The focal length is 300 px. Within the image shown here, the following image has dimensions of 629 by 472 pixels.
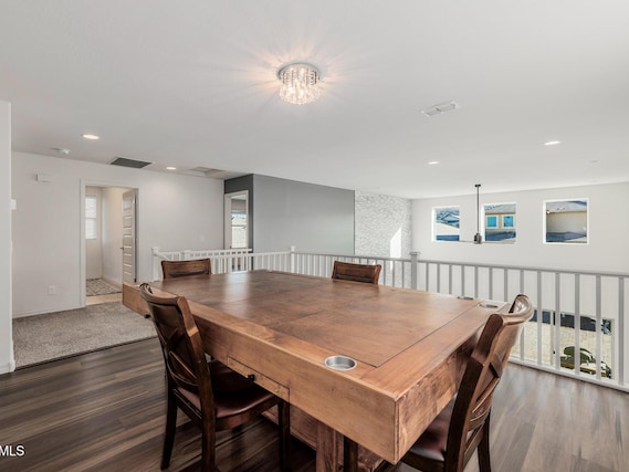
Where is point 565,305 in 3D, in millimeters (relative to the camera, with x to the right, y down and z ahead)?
(5459, 1525, 6927)

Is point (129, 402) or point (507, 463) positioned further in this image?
point (129, 402)

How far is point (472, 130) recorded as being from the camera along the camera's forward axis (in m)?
3.26

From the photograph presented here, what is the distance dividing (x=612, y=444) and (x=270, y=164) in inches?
175

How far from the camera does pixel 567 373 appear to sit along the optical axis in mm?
2716

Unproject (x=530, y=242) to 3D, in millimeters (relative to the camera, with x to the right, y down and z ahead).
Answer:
(5250, 164, 7715)

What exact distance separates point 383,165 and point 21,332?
210 inches

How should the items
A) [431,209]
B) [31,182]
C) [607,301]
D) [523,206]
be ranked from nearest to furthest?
[31,182] → [607,301] → [523,206] → [431,209]

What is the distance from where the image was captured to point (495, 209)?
8397mm

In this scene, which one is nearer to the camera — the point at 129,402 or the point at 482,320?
the point at 482,320

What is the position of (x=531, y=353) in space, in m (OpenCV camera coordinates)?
(6.21, 3.38, 9.08)

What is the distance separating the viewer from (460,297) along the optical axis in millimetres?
1773

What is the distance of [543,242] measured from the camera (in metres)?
7.56

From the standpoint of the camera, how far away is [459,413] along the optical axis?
1011 millimetres

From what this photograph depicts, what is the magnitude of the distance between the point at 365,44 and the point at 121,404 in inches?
114

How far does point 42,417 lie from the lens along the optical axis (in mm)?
1940

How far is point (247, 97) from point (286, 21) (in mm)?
952

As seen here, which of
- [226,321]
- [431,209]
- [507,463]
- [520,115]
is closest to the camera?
[226,321]

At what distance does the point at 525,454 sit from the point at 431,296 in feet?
3.28

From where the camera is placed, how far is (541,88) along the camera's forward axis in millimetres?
2323

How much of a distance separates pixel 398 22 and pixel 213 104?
5.25 feet

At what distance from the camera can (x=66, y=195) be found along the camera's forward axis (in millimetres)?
4445
